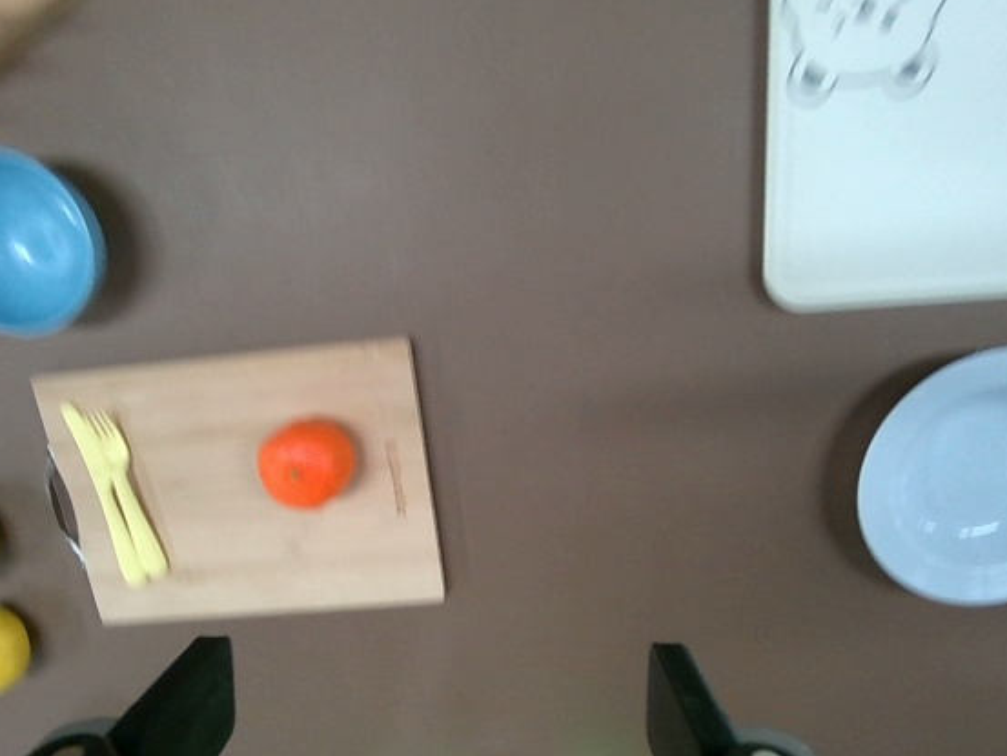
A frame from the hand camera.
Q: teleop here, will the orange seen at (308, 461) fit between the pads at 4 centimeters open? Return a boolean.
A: False
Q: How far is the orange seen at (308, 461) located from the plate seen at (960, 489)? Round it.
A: Measured point to point, the orange seen at (308, 461) and the plate seen at (960, 489) are 54 centimeters apart.
